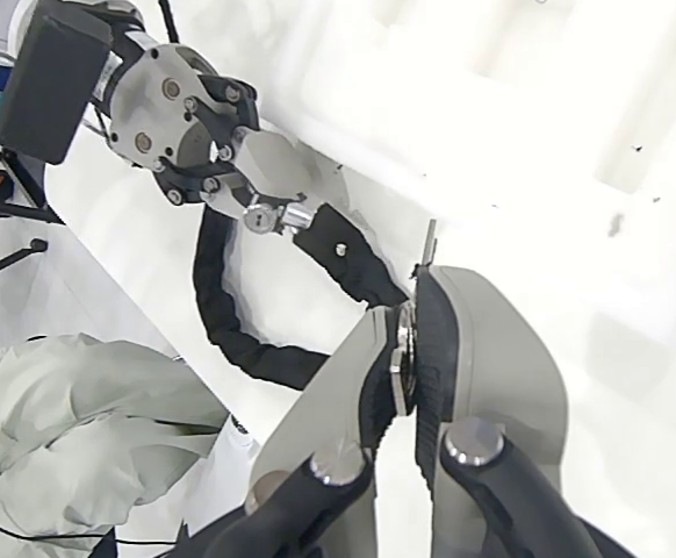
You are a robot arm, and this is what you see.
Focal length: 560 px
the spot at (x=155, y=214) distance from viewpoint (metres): 0.559
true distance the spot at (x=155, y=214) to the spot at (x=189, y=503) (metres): 0.552
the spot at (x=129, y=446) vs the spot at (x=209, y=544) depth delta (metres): 0.791
